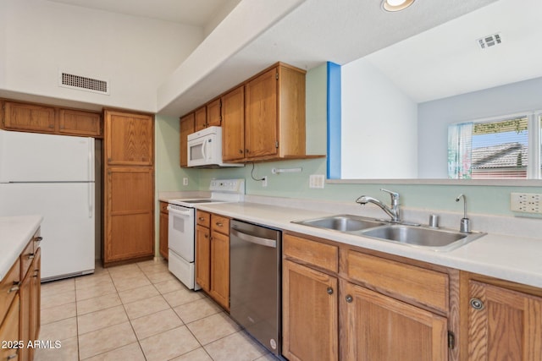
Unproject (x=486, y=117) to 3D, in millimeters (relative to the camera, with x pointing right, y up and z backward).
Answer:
(3174, 923, -3830)

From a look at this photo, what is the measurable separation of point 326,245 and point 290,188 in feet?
3.88

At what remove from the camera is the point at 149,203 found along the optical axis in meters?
3.61

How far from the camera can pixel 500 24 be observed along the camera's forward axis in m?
2.52

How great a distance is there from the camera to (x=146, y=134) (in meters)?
3.59

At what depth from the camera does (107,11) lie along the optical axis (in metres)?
3.24

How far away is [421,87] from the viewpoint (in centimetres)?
393

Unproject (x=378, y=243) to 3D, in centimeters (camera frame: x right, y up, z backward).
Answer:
(44, -26, -107)

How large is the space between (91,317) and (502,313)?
2.66 m

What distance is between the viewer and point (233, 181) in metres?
3.15

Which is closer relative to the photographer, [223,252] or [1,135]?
[223,252]

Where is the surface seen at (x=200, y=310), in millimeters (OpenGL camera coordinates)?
(-610, -1124, -2242)

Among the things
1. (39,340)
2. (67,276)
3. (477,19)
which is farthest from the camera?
(67,276)

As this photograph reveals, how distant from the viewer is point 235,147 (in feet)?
8.48

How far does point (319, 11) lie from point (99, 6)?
3127mm

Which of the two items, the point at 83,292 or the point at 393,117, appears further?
the point at 393,117

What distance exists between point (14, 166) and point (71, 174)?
47 cm

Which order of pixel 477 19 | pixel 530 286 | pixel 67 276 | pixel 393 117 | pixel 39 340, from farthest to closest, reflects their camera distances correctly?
pixel 393 117, pixel 67 276, pixel 477 19, pixel 39 340, pixel 530 286

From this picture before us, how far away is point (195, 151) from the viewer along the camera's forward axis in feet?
10.5

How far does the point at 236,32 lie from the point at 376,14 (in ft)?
3.15

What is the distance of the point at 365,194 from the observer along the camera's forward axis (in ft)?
5.98

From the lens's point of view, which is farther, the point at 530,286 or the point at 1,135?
the point at 1,135

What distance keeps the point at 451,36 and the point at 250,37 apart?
236 cm
